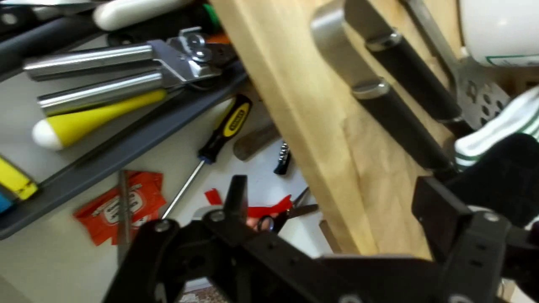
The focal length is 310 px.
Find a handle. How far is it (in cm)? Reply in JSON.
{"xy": [377, 97], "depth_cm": 23.4}
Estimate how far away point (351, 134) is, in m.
0.241
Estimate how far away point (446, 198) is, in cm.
13.1
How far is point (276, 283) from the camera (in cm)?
8.1
